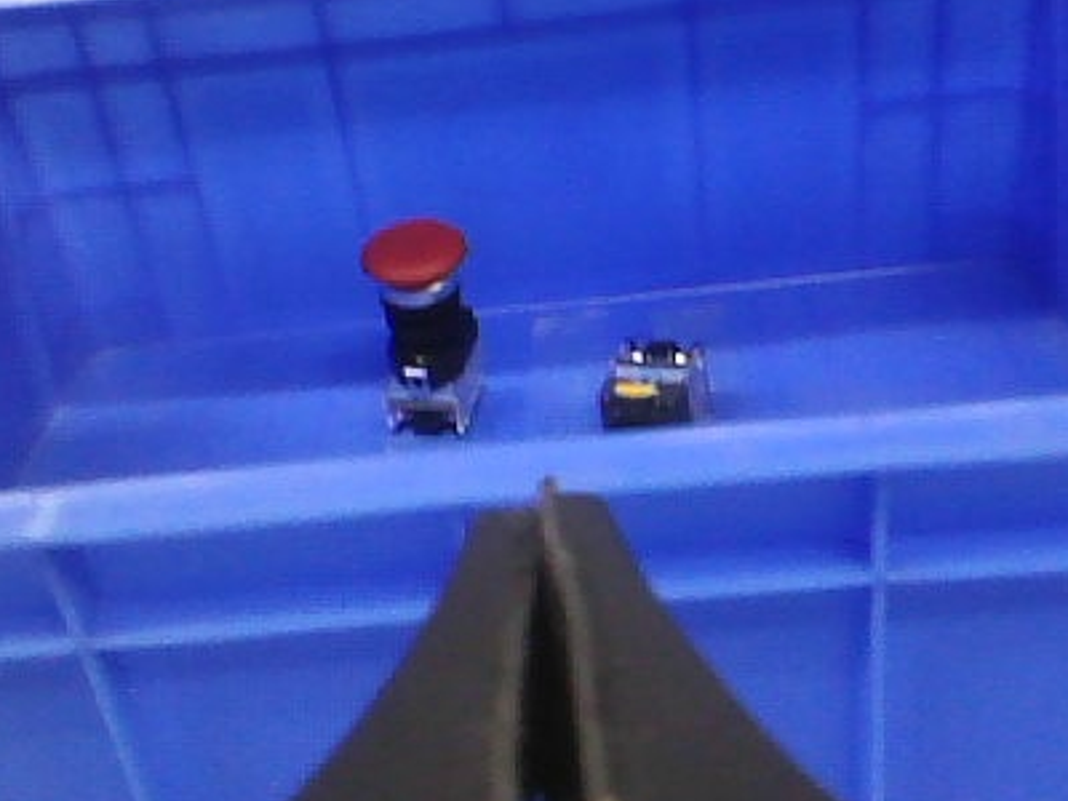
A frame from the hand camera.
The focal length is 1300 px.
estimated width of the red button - 36 mm
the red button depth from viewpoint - 451 mm
